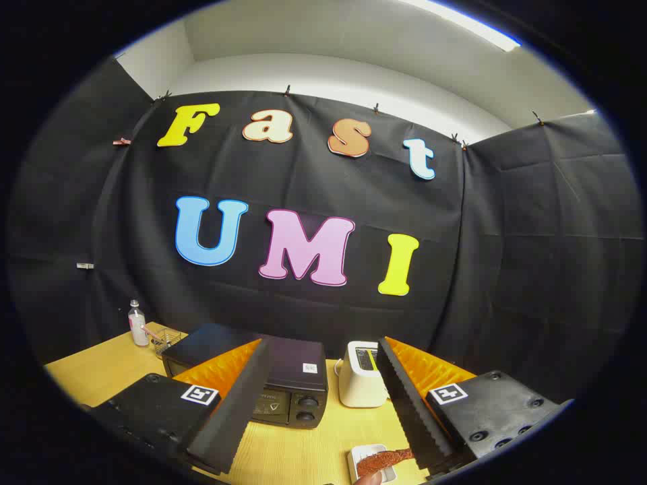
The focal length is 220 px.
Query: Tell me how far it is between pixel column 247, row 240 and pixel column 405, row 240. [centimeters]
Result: 66.5
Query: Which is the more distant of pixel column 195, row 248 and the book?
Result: Book not found.
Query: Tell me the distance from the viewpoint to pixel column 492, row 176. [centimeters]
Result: 85.5
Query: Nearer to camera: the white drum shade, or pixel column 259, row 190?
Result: Not found.
